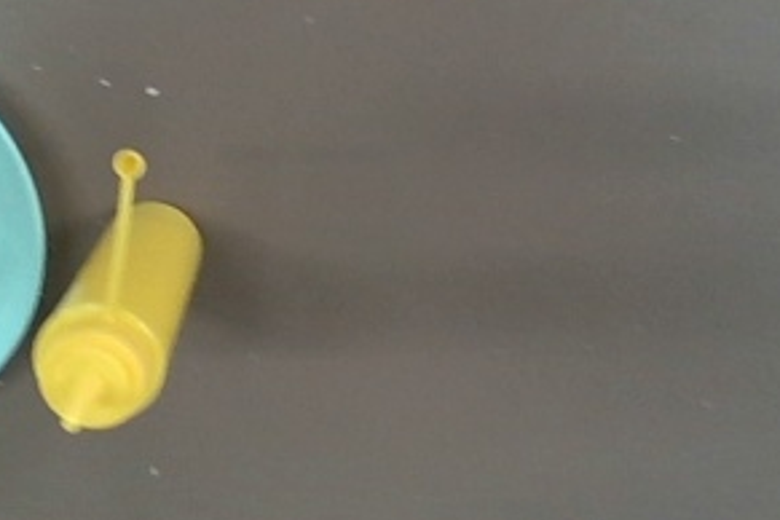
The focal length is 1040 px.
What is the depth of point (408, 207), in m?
0.510
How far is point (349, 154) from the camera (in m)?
0.504
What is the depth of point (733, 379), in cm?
53.6
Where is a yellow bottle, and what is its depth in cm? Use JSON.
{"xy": [121, 320], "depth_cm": 37.4}
